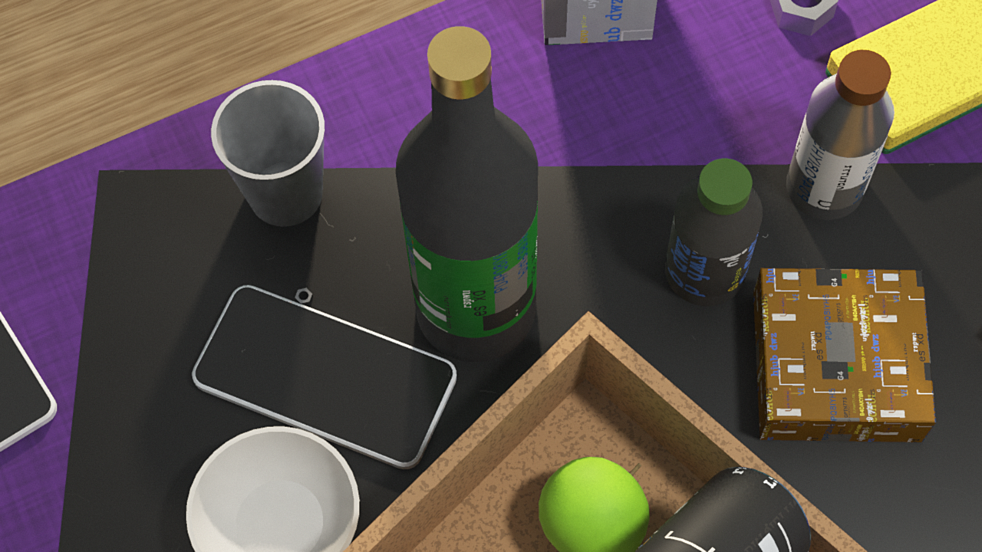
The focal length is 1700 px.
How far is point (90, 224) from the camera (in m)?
1.104
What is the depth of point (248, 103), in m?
1.055
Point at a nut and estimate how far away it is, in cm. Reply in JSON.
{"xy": [304, 292], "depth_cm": 107.8}
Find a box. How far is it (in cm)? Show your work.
Location: (842, 355)
Opposite edges: (756, 355), (929, 355)
Size in the image = 929 - 756 = 173 px
True size ≈ 10.2 cm
Depth = focal length * true size / size in the image = 1700 * 10.2 / 173 = 100.2 cm
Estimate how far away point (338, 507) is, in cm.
101.0
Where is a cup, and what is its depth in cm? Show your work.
Location: (271, 146)
Opposite edges: (216, 153), (323, 153)
Size in the image = 323 - 216 = 107 px
True size ≈ 6.6 cm
Depth = focal length * true size / size in the image = 1700 * 6.6 / 107 = 104.9 cm
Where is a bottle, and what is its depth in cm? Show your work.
Location: (713, 234)
Opposite edges: (672, 223), (756, 240)
Size in the image = sqrt((756 - 672)^2 + (240 - 223)^2) = 86 px
True size ≈ 5.0 cm
Depth = focal length * true size / size in the image = 1700 * 5.0 / 86 = 98.8 cm
